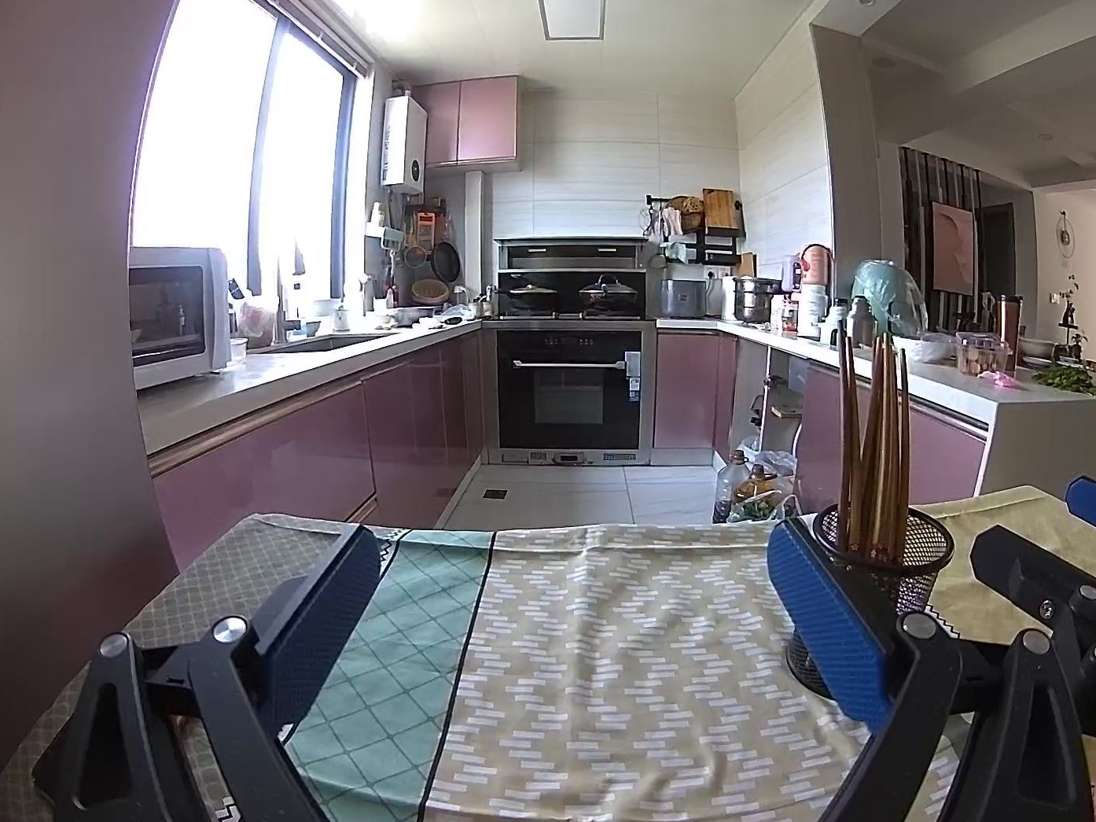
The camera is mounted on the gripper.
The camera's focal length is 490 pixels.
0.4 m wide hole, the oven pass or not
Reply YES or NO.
NO
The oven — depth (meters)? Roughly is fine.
About 2.6 m
